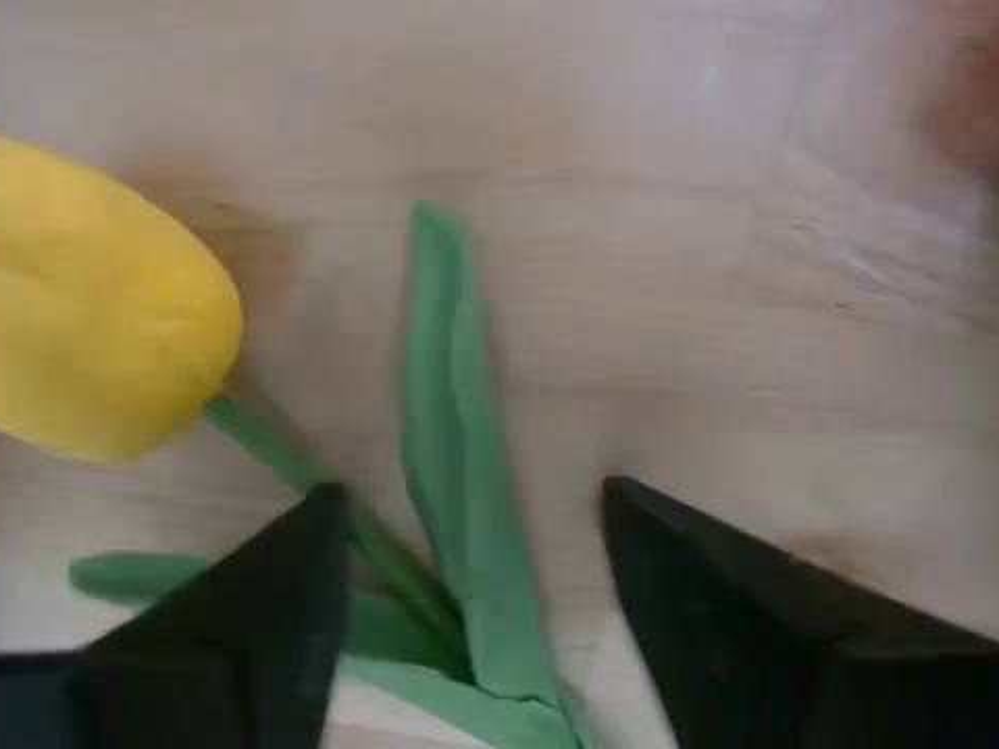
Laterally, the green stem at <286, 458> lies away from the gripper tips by 3 centimetres left.
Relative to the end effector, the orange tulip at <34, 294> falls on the left.
